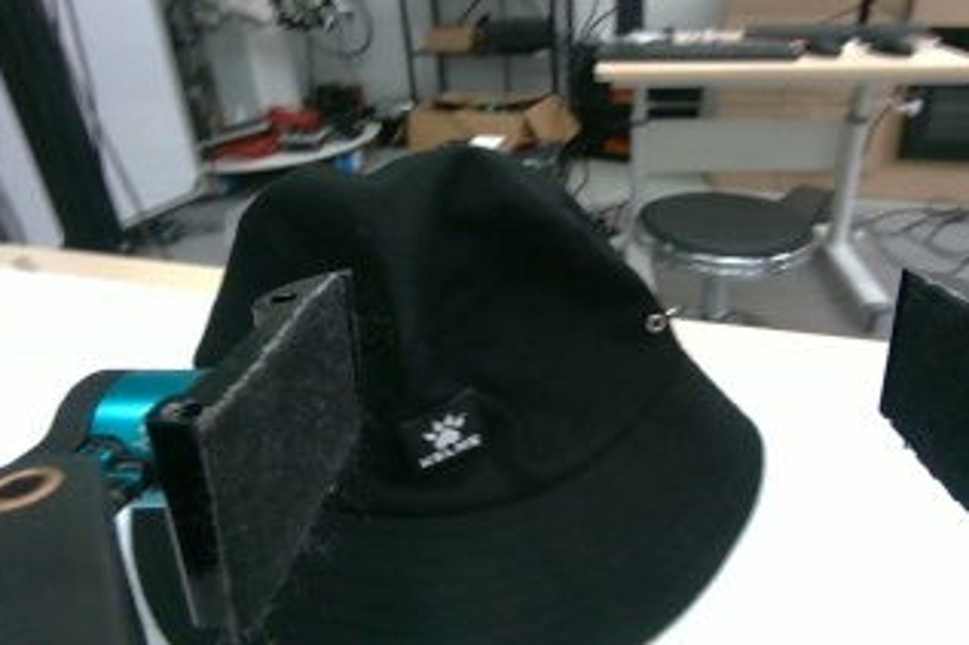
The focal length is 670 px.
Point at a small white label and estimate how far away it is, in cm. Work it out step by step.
Position in the image: (450, 435)
Edge pixels: (409, 448), (478, 416)
Span in pixels = √((478 − 409)² + (448 − 416)²) = 76 px
Actual span ≈ 2.8 cm
Depth = focal length × actual span ÷ span in pixels = 670 × 2.8 ÷ 76 = 24.7 cm
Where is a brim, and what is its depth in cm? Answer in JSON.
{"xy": [625, 524], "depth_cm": 27.1}
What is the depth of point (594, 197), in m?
2.541
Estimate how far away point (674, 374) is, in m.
0.306
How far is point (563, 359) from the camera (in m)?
0.291
